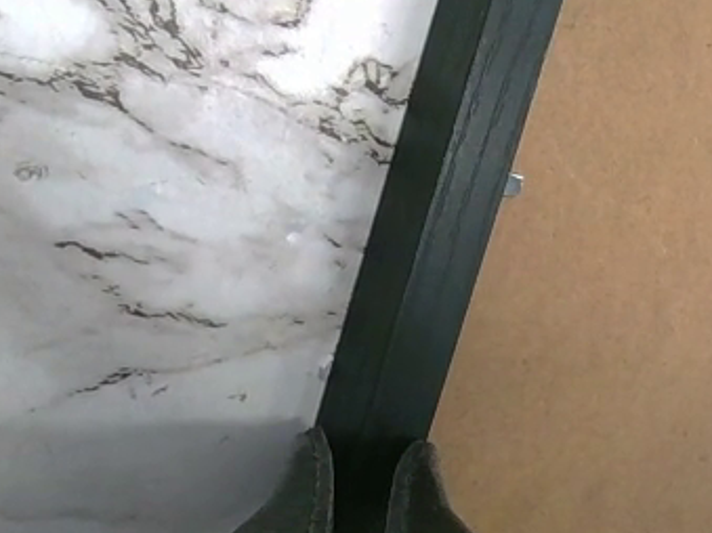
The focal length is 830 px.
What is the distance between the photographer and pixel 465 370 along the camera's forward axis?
157 mm

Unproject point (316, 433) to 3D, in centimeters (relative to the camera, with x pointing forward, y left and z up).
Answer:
(14.5, 0.7, -3.0)

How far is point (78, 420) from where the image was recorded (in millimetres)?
129

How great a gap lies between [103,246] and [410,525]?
0.063 metres

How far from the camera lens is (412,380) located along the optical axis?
0.147 metres

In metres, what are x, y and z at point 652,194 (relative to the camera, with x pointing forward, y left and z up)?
(0.173, -0.063, 0.015)

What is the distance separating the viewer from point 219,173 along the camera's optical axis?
133 mm

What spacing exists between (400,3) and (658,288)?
87mm

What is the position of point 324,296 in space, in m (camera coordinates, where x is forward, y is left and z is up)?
(0.148, 0.005, -0.006)

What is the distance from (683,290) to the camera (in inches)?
7.34

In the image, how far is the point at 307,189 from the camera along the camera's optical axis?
0.466ft

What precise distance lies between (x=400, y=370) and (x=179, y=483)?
4.3 centimetres

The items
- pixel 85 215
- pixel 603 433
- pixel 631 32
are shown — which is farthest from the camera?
pixel 603 433

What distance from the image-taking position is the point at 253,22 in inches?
5.17

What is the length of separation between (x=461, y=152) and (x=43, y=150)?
0.216ft

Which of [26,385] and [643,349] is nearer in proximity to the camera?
[26,385]

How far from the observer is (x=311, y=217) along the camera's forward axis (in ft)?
0.471

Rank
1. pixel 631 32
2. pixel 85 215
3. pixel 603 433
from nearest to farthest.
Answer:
pixel 85 215, pixel 631 32, pixel 603 433

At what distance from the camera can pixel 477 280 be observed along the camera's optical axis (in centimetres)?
15.4

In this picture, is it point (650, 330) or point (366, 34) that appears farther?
point (650, 330)

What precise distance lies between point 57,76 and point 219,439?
0.063 meters

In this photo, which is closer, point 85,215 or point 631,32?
point 85,215
